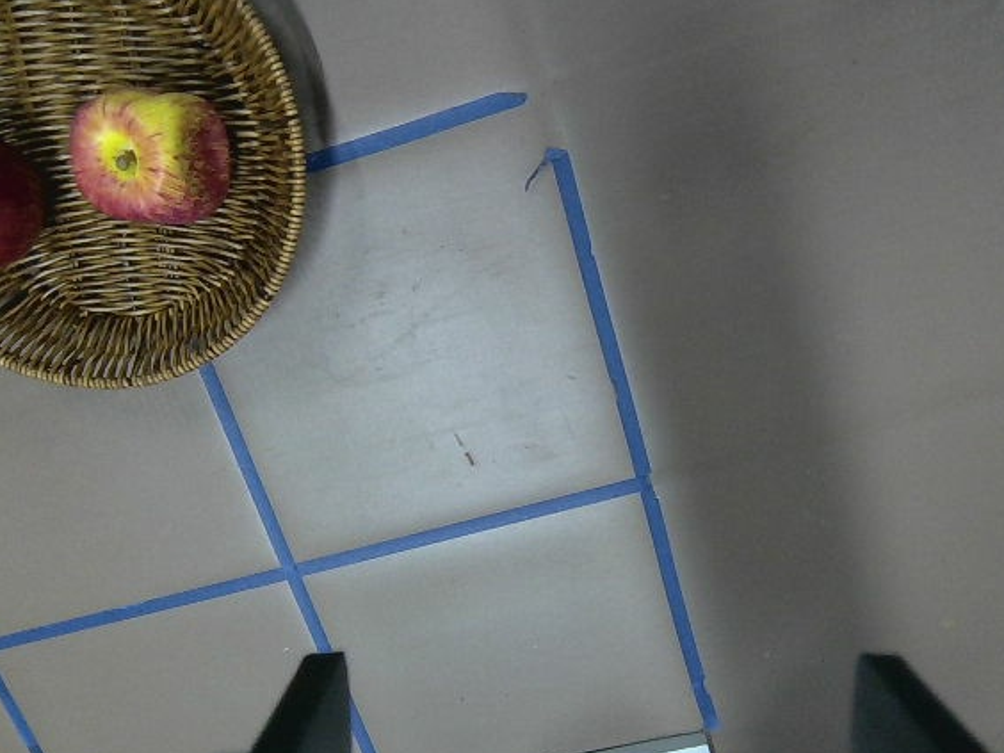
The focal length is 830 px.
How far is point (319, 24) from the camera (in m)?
0.440
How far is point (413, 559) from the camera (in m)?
0.549
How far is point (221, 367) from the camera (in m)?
0.508
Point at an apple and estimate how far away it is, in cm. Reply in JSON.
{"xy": [148, 148], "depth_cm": 39.2}
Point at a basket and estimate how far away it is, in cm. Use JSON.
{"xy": [113, 303], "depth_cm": 49.1}
